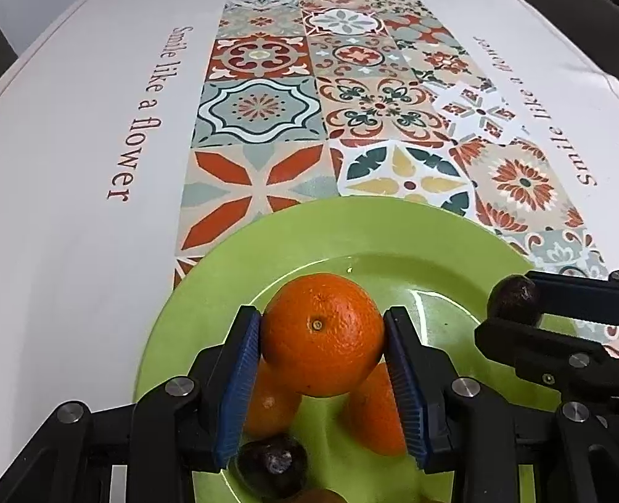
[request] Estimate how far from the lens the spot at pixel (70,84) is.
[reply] roughly 30.4 cm
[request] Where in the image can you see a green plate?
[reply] (203,294)
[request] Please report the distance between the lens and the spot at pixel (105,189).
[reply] roughly 23.0 cm
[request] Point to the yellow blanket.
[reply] no yellow blanket in view
